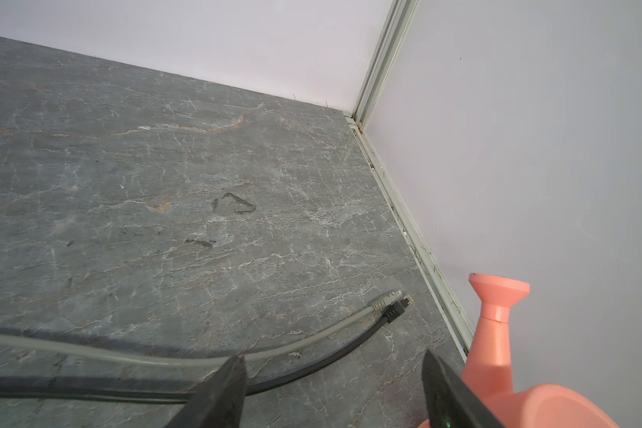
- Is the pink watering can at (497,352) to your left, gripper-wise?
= no
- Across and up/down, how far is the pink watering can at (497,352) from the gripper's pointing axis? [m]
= right 0.124 and down 0.081
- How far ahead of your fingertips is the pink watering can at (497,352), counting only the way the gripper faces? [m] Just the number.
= 0.070
